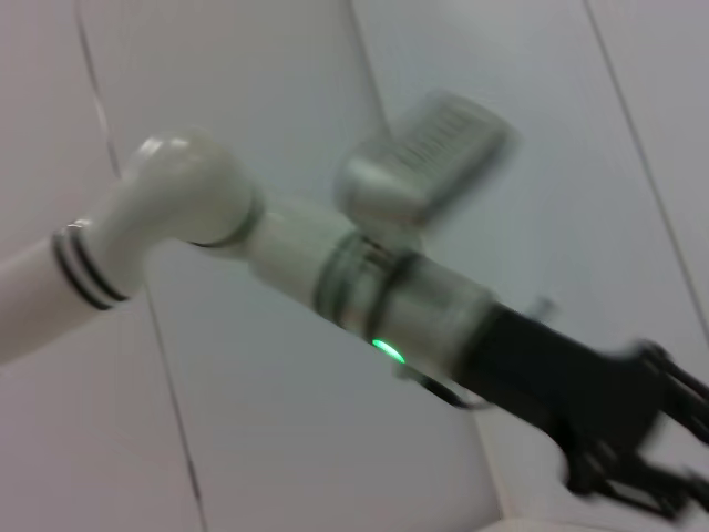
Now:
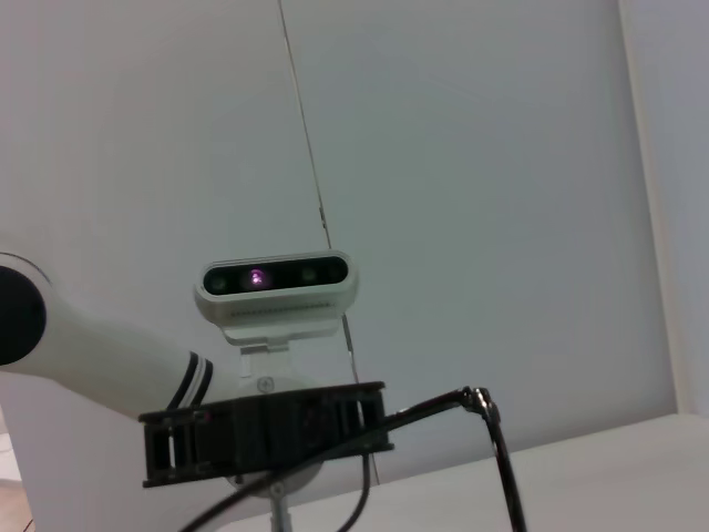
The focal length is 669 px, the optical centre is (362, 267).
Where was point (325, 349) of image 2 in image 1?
[175, 504]
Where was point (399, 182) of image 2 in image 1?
[237, 331]
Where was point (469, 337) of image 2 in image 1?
[317, 472]
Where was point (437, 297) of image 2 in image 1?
[283, 436]
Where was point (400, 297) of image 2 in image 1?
[247, 440]
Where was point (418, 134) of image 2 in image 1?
[251, 288]
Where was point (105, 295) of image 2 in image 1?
out of view
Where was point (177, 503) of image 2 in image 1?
out of view
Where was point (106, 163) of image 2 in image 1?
out of view
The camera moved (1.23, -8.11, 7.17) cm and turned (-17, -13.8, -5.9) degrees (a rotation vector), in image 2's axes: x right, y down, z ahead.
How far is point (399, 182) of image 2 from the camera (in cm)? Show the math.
In image 1: (237, 331)
Lens distortion: small
Without the rotation = (237, 331) rotated by (17, 13.8, 5.9) degrees = (404, 125)
Parallax in y = 125 - 182 = -57 px
Pixels from centre = 125 - 267 = -142 px
Depth = (focal length * move down - pixels from centre * move ahead) / parallax = (669 * (-8.11) - (-142) * 7.17) / (-57) = (-5425.59 - (-1018.14)) / (-57) = -4407.45 / (-57) = 77.3 cm
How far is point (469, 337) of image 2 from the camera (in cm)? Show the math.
In image 1: (317, 472)
Lens distortion: small
Without the rotation = (317, 472) rotated by (17, 13.8, 5.9) degrees = (469, 271)
Parallax in y = 271 - 337 = -66 px
Pixels from centre = 271 - 267 = 4 px
Depth = (focal length * move down - pixels from centre * move ahead) / parallax = (669 * (-8.11) - 4 * 7.17) / (-66) = (-5425.59 - 28.68) / (-66) = -5454.27 / (-66) = 82.6 cm
